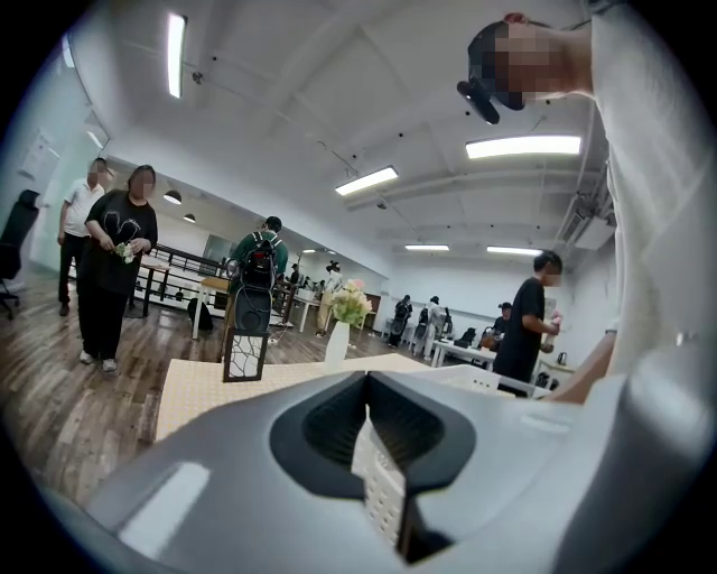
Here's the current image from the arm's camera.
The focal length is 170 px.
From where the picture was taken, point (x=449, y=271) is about 4799 mm away.
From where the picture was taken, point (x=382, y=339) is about 4972 mm away.
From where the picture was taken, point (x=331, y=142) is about 2568 mm away.
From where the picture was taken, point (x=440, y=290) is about 4865 mm away.
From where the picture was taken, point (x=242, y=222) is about 3612 mm away.
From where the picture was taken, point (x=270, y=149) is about 2721 mm away.
